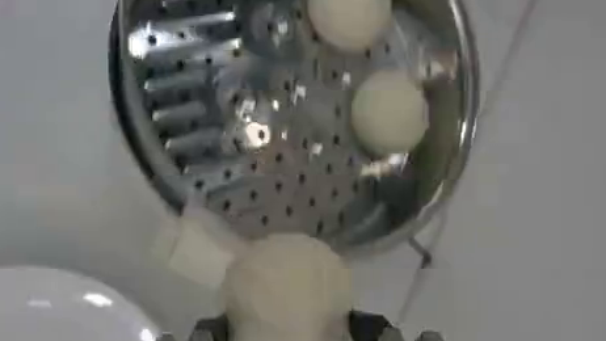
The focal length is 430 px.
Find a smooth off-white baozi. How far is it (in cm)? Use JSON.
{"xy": [350, 4], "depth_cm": 35.0}
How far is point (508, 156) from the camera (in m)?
0.612
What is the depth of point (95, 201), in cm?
44.6
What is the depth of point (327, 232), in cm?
38.2
